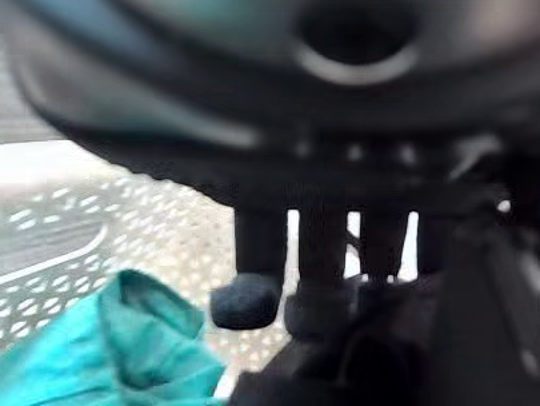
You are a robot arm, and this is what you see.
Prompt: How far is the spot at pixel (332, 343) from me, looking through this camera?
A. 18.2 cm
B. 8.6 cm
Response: B

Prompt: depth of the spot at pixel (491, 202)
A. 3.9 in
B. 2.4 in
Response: B

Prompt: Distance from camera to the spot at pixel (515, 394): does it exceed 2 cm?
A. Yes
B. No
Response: A

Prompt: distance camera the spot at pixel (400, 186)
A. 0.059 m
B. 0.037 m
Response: A

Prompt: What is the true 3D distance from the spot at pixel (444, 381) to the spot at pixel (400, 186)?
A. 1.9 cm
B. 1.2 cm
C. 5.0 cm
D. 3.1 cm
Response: D

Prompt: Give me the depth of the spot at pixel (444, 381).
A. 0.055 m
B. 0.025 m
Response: A

